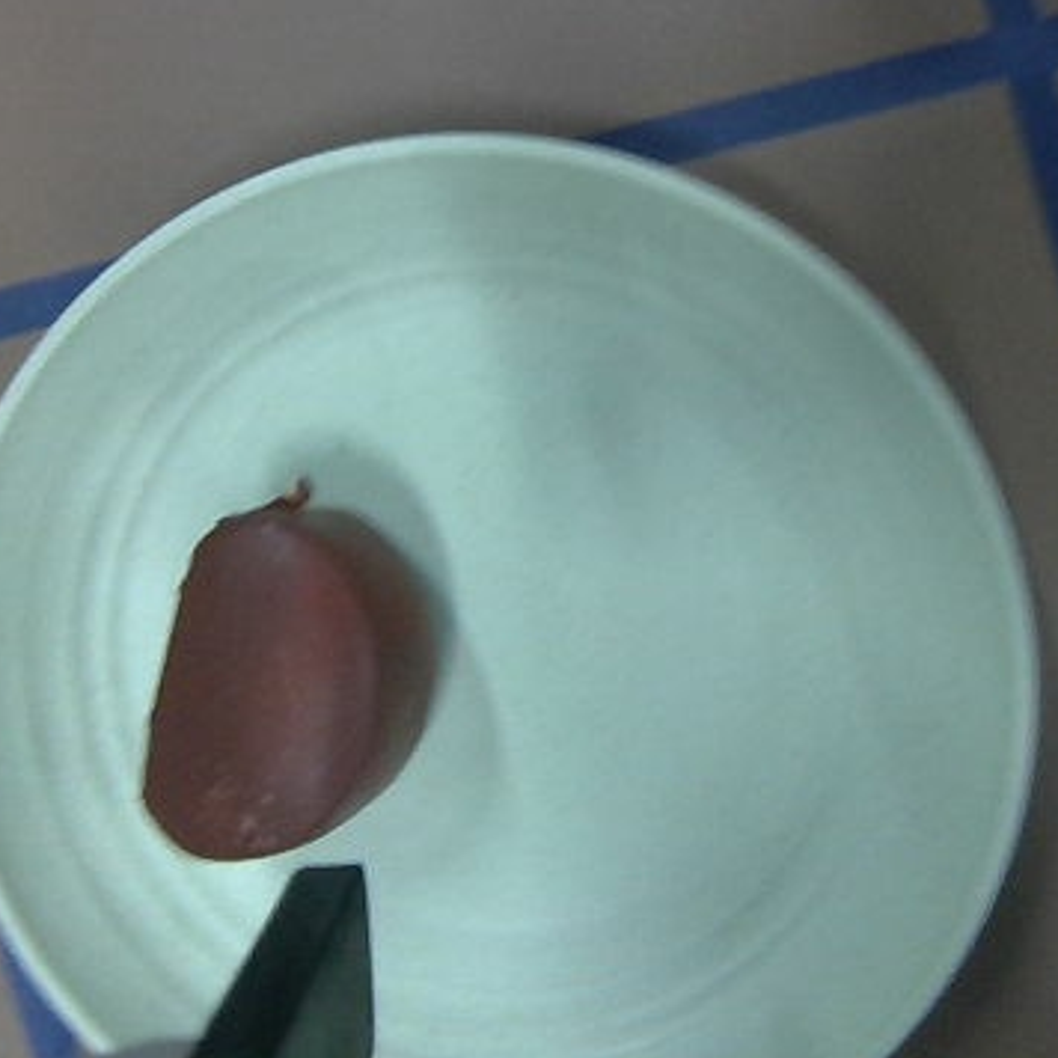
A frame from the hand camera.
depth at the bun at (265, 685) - 23.2 cm
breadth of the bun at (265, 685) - 4.7 cm
